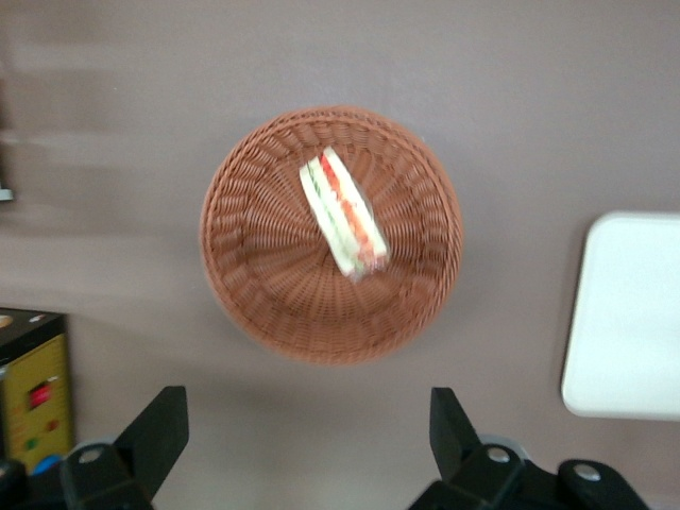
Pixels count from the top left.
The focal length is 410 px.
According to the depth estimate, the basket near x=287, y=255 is 0.51 metres from the camera.
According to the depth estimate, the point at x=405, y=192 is 0.48 metres from the camera.
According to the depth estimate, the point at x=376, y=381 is 0.56 metres from the camera.
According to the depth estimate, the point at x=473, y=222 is 0.51 metres from the camera.
